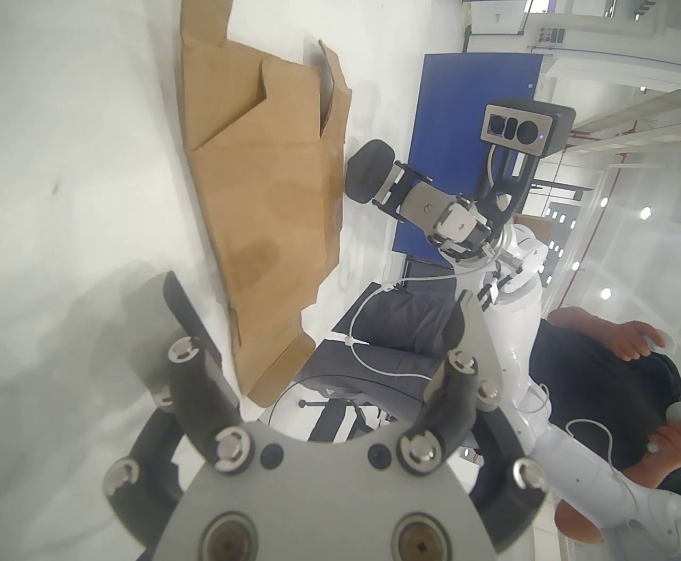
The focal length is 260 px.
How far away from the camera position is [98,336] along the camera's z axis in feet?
0.29

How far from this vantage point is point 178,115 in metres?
0.10

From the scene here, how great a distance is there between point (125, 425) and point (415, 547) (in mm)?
121

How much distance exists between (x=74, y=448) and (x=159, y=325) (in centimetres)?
5.3

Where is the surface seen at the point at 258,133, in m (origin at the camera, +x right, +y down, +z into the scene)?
(-0.033, -0.067, 0.113)

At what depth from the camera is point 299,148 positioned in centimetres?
13.6

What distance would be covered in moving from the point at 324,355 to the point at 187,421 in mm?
809

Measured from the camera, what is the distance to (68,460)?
8.4cm

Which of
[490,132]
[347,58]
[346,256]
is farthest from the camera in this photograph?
[346,256]

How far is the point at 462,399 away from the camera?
2.84 inches

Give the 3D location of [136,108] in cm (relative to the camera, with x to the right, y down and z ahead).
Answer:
(-6.6, -5.9, 8.2)

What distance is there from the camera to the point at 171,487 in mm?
69

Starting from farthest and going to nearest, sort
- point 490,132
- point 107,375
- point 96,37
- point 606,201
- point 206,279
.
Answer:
point 606,201, point 490,132, point 206,279, point 107,375, point 96,37

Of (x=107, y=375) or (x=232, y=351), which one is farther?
(x=232, y=351)

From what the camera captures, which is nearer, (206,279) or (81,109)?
(81,109)

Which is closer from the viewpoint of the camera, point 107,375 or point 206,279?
point 107,375

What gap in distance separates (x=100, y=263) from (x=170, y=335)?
0.145ft

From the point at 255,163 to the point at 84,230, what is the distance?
7.2 centimetres

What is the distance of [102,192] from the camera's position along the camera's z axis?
0.261 feet

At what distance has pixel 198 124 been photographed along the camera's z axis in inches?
3.78

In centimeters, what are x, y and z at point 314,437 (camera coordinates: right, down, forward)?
(-8.0, 79.0, 125.5)

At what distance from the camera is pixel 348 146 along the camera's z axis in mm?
233

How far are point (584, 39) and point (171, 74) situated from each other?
6.29 m
